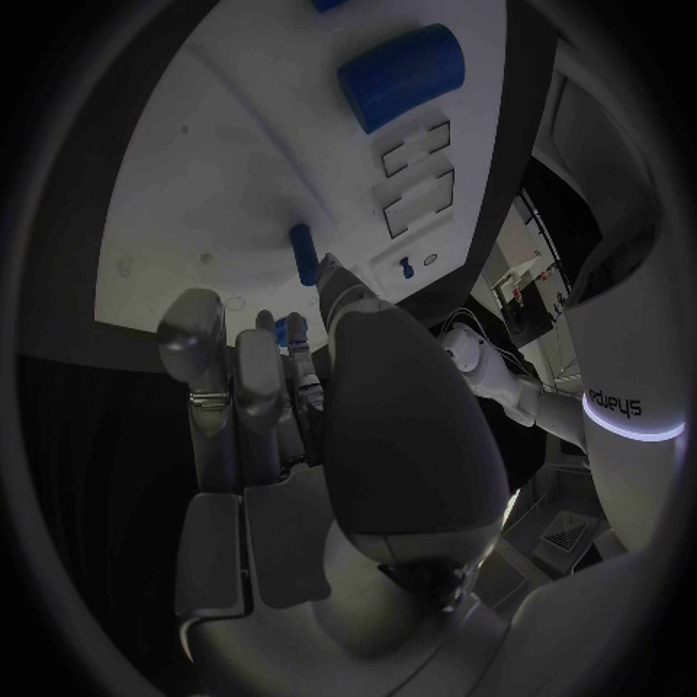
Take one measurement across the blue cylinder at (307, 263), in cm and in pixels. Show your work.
Physical size ~ 4.0 cm
Endpoints: (298, 226), (313, 285)
Size in the image = sqrt((313 - 298)**2 + (285 - 226)**2) = 61 px
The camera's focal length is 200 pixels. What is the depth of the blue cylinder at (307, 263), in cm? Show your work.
Depth = focal length * physical size / size in the image = 200 * 4.0 / 61 = 13.1 cm
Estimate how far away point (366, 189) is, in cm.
13.8
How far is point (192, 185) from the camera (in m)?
0.073
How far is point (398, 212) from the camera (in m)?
0.145
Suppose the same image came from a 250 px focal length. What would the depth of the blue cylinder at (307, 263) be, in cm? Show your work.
Depth = focal length * physical size / size in the image = 250 * 4.0 / 61 = 16.4 cm
